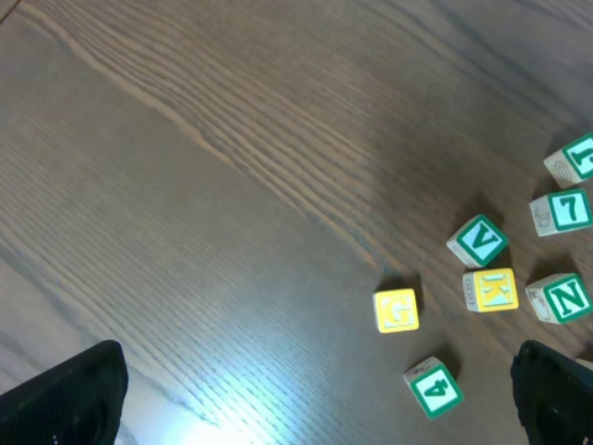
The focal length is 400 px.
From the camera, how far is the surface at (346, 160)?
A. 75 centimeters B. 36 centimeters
B. 36 centimeters
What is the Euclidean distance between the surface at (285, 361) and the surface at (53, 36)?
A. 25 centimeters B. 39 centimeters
B. 39 centimeters
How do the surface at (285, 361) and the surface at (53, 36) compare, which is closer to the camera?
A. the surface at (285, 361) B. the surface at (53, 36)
A. the surface at (285, 361)
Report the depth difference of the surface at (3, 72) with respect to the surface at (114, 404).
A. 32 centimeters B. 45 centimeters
A. 32 centimeters
